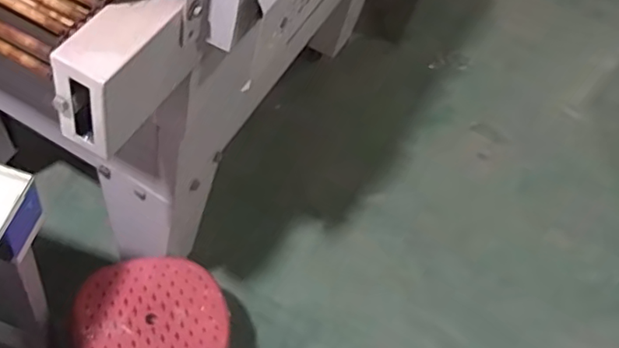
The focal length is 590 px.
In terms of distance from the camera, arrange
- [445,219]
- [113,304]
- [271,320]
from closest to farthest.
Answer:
1. [113,304]
2. [271,320]
3. [445,219]

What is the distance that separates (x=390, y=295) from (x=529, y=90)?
78.9 centimetres

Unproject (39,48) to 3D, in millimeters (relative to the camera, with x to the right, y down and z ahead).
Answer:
(-258, -122, 533)

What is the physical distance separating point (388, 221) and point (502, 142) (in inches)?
16.28

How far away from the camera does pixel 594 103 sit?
1787mm

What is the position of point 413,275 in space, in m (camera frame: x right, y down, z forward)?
(0.208, 0.218, 1.322)

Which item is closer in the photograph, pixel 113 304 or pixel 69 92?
pixel 69 92

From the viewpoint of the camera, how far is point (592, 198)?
1606mm

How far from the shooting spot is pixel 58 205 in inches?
49.63

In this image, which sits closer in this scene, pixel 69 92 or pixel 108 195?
pixel 69 92

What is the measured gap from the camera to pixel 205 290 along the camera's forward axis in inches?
37.60

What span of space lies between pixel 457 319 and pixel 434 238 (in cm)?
17.6

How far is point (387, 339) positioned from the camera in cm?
123.5

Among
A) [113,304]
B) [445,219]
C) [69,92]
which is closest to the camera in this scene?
[69,92]

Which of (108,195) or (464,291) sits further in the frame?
(464,291)

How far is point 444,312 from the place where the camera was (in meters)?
1.286

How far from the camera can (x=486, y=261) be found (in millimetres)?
1333

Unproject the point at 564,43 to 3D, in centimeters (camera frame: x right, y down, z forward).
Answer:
(66.7, -35.2, 185.9)

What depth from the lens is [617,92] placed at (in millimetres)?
1812

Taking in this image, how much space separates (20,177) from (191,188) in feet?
1.087

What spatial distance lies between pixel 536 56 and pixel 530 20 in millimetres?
116

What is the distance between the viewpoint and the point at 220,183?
1.646m

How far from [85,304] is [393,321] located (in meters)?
0.647
